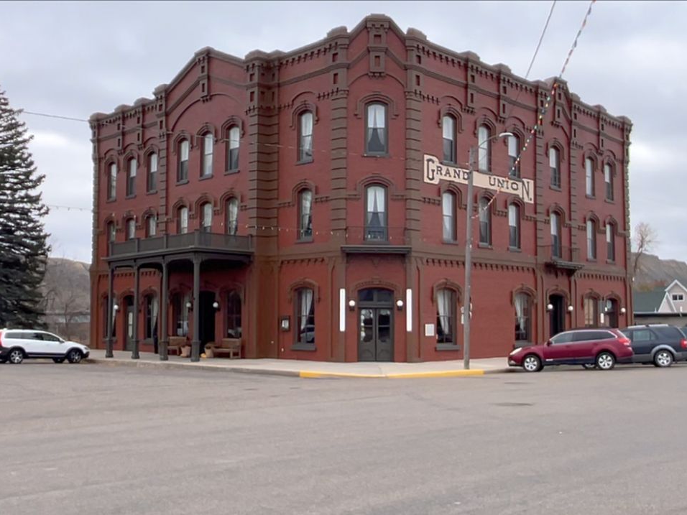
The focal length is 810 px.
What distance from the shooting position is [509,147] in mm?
35462

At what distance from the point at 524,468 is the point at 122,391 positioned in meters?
13.0

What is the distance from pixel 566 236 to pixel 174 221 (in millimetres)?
18464

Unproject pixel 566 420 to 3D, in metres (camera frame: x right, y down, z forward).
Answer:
(3.60, 2.63, 12.95)

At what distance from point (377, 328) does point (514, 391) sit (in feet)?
38.2

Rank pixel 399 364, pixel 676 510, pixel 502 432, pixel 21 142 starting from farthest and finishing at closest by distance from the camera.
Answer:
pixel 21 142 → pixel 399 364 → pixel 502 432 → pixel 676 510

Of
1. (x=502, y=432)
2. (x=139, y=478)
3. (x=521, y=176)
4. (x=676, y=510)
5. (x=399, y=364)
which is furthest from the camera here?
(x=521, y=176)

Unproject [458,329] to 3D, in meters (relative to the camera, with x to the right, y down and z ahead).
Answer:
(4.53, 2.84, 31.81)

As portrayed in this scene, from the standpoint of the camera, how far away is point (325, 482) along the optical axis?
8269mm

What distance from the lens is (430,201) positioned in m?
31.0

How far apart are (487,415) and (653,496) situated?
6348mm

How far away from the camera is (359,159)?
30322 millimetres

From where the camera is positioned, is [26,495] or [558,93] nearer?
[26,495]

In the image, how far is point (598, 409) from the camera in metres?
14.6

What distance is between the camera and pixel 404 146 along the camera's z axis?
30.4m

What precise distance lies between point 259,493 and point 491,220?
1081 inches

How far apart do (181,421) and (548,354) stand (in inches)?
669

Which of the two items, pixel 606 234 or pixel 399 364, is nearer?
pixel 399 364

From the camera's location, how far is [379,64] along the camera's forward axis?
30.2 metres

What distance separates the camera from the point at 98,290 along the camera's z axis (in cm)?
4285

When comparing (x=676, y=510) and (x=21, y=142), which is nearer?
(x=676, y=510)

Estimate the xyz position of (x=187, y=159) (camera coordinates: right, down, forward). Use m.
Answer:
(-7.15, -4.50, 37.01)

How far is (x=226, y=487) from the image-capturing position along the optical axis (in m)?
8.10
